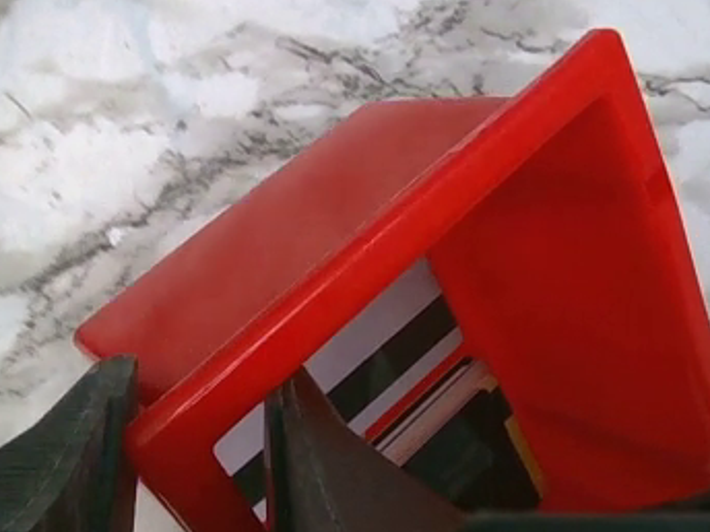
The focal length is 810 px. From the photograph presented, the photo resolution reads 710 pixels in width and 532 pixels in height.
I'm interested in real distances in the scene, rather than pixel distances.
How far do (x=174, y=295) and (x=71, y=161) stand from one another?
0.106 m

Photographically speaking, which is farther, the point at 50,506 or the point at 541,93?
the point at 541,93

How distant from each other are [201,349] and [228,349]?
0.027m

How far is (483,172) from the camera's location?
0.150 metres

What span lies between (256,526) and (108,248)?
0.150 m

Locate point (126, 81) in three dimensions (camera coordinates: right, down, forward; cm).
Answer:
(-8.0, -6.5, 27.6)

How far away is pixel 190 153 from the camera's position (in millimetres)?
277

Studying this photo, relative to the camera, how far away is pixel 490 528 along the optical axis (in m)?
0.035

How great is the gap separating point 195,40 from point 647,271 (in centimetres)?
17.7

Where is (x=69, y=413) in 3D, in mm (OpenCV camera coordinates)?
(-40, 21, 108)

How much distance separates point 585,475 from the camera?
247 millimetres

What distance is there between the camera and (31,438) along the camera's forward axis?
0.098m

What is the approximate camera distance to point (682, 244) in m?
0.184

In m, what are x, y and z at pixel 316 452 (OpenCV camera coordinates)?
(-0.005, 0.023, 0.098)

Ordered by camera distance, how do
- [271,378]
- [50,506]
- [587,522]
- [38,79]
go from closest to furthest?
[587,522], [50,506], [271,378], [38,79]

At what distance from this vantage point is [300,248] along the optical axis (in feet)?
0.567

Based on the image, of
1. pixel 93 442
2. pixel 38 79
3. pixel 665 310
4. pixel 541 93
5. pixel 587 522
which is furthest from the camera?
pixel 38 79

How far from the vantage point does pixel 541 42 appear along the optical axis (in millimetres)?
326

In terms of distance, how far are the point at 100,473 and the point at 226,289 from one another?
0.074 meters

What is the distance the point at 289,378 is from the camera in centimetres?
13.2

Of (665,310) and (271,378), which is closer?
(271,378)

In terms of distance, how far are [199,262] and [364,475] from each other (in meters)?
0.112

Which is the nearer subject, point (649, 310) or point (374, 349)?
point (649, 310)
